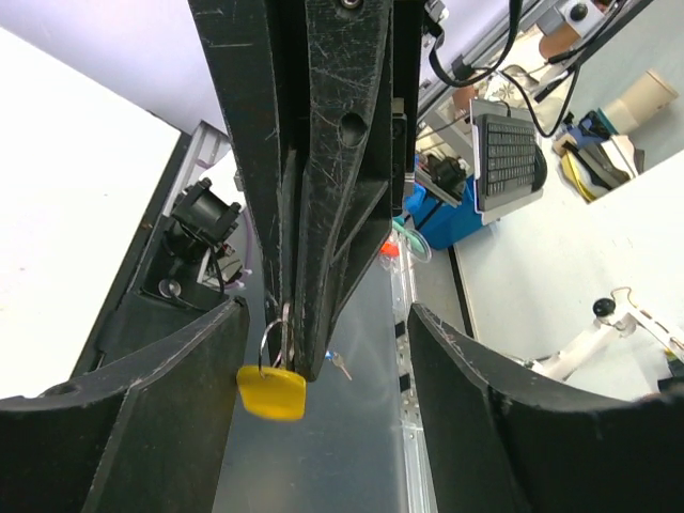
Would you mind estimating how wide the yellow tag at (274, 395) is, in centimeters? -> 2
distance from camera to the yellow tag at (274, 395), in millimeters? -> 126
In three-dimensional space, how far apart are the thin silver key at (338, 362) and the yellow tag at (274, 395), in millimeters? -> 619
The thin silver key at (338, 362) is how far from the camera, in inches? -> 29
